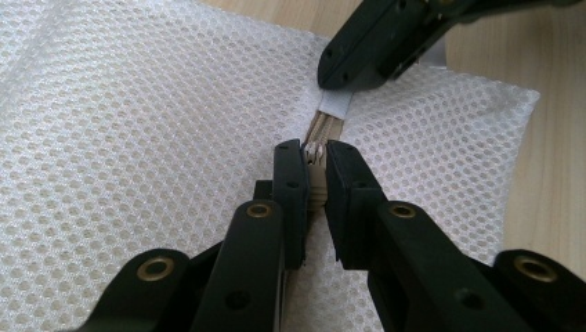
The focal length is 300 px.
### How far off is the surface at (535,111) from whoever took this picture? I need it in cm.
Roughly 14.3 cm from the viewpoint.

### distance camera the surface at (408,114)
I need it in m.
Its depth is about 0.131 m.

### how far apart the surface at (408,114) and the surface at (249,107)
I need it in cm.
Approximately 6.9 cm.

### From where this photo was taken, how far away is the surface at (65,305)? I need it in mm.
About 93 mm from the camera.

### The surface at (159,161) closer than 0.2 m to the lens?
Yes

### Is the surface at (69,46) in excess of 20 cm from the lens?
No

